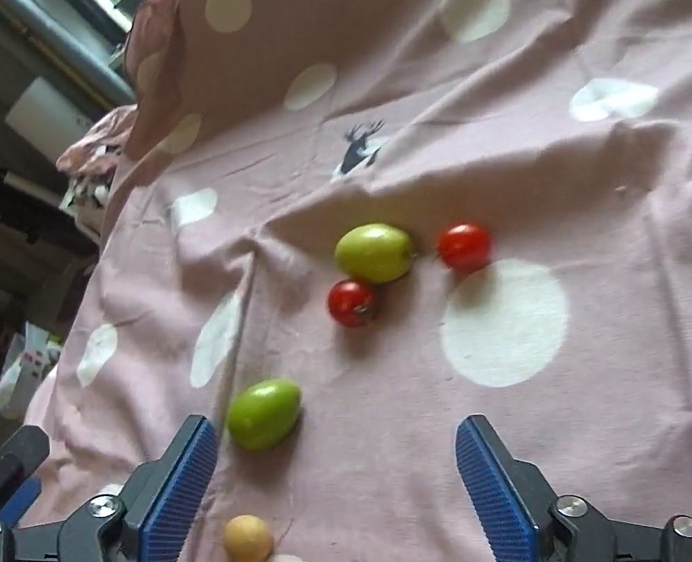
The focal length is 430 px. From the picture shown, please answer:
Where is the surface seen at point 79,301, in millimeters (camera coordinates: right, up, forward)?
(-998, -62, 1388)

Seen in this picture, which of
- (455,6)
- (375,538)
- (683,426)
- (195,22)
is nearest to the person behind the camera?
(683,426)

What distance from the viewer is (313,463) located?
0.214 meters

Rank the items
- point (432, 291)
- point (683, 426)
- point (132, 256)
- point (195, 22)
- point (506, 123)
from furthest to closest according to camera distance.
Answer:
1. point (195, 22)
2. point (132, 256)
3. point (506, 123)
4. point (432, 291)
5. point (683, 426)

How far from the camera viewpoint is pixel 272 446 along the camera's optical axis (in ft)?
0.724

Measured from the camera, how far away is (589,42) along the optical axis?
267 millimetres

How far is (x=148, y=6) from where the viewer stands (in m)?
0.459

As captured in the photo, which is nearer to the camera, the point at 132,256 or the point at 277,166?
the point at 277,166

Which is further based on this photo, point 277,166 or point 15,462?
point 277,166

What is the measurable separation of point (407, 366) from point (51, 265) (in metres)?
2.068

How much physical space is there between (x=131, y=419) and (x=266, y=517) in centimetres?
15.2

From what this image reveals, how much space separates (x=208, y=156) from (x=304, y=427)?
0.353 metres

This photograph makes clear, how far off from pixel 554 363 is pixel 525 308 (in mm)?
34

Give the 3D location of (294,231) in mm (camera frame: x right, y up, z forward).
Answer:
(-35, 34, 288)

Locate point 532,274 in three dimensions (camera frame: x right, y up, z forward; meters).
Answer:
(0.097, 0.004, 0.210)

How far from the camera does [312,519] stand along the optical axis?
0.642 ft

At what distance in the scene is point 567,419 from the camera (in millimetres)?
163

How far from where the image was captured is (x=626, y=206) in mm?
187

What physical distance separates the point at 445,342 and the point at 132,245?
1.251 ft

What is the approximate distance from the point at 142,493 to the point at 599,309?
197mm

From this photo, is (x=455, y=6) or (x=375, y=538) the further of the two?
(x=455, y=6)

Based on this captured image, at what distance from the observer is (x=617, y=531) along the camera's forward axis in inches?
2.49

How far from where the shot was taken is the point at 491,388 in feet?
0.624
